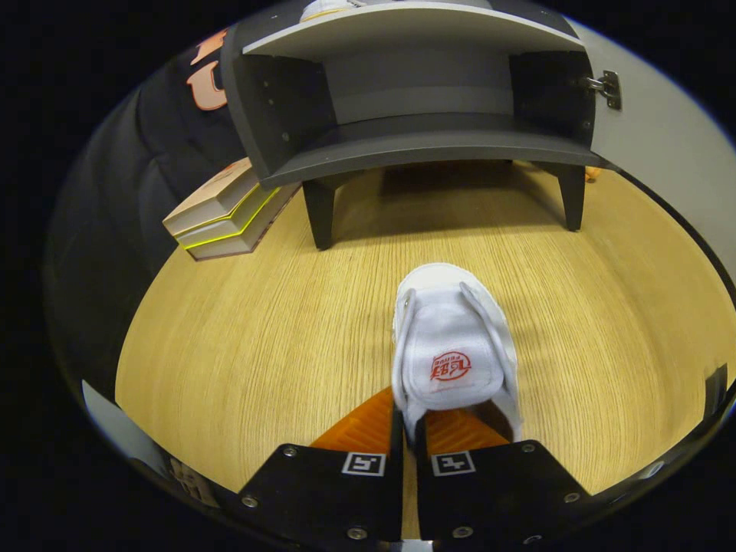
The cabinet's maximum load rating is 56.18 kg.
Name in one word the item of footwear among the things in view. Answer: shoe
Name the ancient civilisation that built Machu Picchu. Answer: the Inca
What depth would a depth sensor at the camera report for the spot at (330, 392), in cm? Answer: 17.8 centimeters
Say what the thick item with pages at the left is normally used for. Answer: reading
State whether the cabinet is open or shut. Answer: open
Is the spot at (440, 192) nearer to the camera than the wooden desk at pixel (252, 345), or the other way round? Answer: the wooden desk at pixel (252, 345)
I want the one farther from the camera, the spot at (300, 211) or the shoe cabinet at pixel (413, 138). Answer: the spot at (300, 211)
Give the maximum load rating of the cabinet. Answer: 56.18 kg
